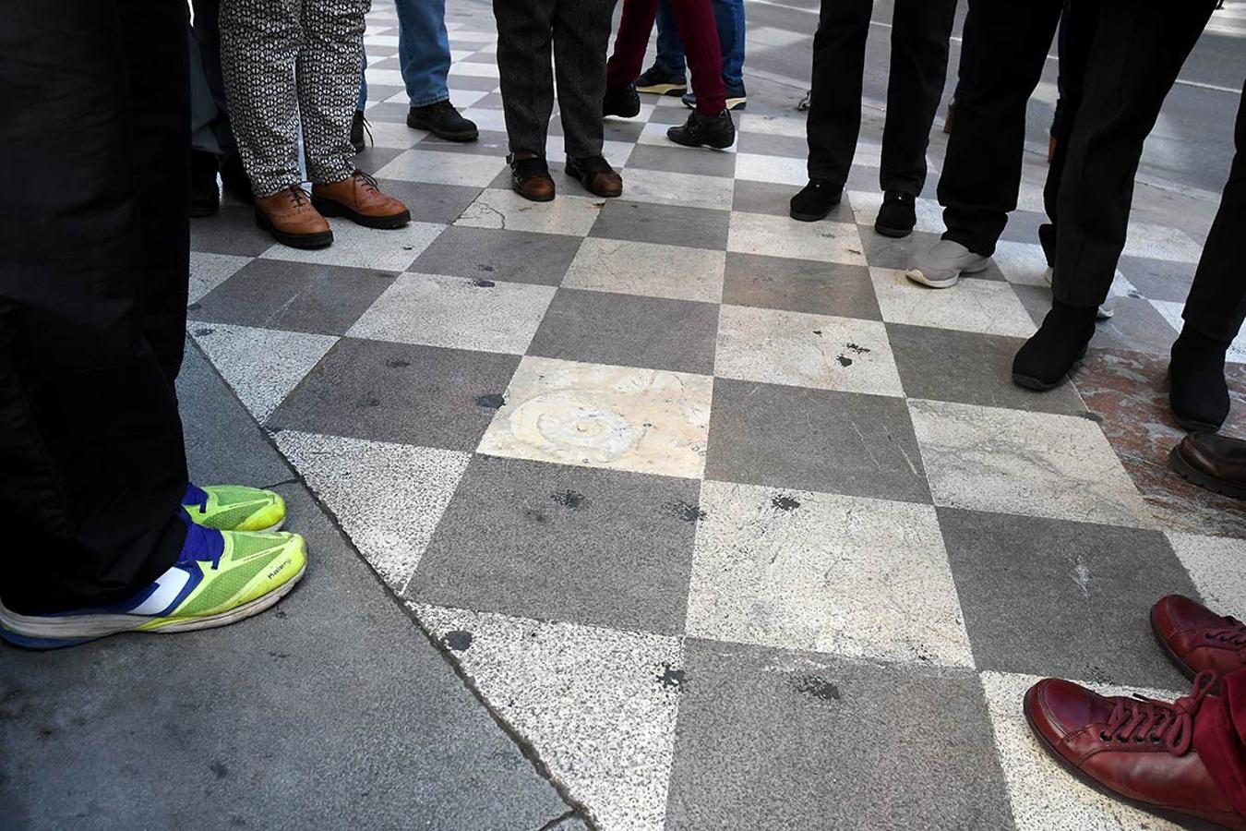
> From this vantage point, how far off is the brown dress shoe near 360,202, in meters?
The z-distance from the camera to the brown dress shoe near 360,202 is 2.69 meters.
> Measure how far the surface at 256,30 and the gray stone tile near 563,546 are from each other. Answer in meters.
The distance of the surface at 256,30 from the gray stone tile near 563,546 is about 1.37 meters.
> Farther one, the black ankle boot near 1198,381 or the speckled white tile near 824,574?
Checking the black ankle boot near 1198,381 against the speckled white tile near 824,574, the farther from the camera turns out to be the black ankle boot.
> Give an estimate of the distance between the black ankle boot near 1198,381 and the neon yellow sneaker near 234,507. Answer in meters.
The neon yellow sneaker near 234,507 lies at a distance from the black ankle boot near 1198,381 of about 1.59 meters.
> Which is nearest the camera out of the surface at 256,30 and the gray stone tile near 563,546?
Of the surface at 256,30 and the gray stone tile near 563,546, nearest the camera position is the gray stone tile near 563,546.
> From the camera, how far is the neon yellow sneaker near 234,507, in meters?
The estimated depth of the neon yellow sneaker near 234,507 from the camera is 1.57 meters.
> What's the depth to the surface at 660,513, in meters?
The estimated depth of the surface at 660,513 from the camera is 1.67 meters.
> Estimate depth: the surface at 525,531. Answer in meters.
The surface at 525,531 is at a depth of 1.61 meters.
